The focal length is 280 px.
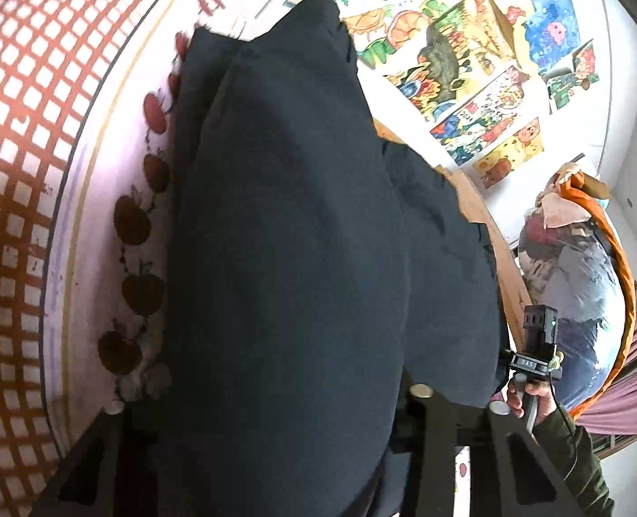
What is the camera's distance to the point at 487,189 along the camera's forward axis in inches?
40.82

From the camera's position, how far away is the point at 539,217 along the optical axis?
0.61m

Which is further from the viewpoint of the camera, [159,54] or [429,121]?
[429,121]

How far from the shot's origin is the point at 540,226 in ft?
1.93

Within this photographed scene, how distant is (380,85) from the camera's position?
531 millimetres

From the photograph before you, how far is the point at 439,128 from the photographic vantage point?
2.250 ft

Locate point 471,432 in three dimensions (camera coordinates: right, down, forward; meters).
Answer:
(0.047, 0.052, 0.061)

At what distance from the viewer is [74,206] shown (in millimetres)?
57

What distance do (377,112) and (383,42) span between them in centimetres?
19.2

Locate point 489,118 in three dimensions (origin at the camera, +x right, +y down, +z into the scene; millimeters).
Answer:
(543, -445, 667)

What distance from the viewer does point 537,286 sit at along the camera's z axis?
58.2 cm

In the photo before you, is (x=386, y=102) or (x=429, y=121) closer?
(x=386, y=102)

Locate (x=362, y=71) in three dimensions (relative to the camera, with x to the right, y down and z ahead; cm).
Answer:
(9.9, -40.3, 49.0)

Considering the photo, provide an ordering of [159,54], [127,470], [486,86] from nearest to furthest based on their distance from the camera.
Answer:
[127,470] < [159,54] < [486,86]

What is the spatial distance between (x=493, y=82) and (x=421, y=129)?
28.0 cm

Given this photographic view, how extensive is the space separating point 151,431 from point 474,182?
1204 millimetres

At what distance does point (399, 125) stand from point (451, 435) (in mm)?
742

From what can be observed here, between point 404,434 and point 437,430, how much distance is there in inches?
0.45

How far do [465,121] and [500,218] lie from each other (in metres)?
0.90

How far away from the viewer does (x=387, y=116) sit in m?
0.62

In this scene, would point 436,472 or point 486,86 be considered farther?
point 486,86

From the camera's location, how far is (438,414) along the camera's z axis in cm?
6.6

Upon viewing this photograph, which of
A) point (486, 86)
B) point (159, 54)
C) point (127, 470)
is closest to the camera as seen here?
point (127, 470)
